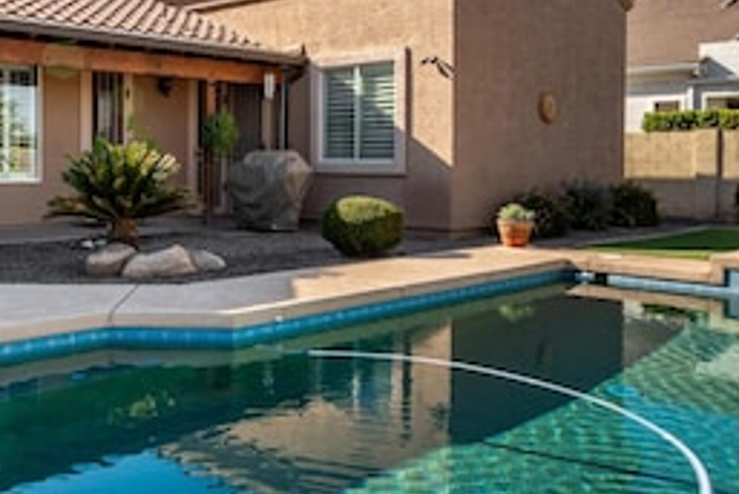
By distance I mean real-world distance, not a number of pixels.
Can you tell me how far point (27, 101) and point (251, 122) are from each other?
513cm

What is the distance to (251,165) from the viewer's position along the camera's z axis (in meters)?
15.3

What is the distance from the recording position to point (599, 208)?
706 inches

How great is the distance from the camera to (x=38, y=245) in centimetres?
1260

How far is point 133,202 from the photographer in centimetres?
1162

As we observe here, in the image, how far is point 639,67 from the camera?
31.6m

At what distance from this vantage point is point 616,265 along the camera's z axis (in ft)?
43.4

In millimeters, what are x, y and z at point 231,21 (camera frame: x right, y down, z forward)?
(-2990, -4871, 18027)

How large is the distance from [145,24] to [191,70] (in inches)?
47.9

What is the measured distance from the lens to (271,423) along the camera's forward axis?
6433mm

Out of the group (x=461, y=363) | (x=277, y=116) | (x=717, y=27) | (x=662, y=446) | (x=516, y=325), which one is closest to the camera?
(x=662, y=446)

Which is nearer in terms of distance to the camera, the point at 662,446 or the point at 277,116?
the point at 662,446

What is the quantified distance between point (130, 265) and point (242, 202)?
5103 mm

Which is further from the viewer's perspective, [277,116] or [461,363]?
[277,116]

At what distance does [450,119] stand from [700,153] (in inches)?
363

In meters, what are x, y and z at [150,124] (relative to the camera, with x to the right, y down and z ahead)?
(-4.38, -2.44, 16.65)

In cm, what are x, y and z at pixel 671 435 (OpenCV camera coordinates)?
(207, 130, 673)

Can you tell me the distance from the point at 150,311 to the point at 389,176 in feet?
26.7

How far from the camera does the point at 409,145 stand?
1542 centimetres

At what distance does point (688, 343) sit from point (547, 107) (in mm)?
8372

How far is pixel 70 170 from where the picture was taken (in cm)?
1160

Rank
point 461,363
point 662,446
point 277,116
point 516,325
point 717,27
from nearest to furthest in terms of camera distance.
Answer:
point 662,446 < point 461,363 < point 516,325 < point 277,116 < point 717,27

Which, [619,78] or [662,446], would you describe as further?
[619,78]
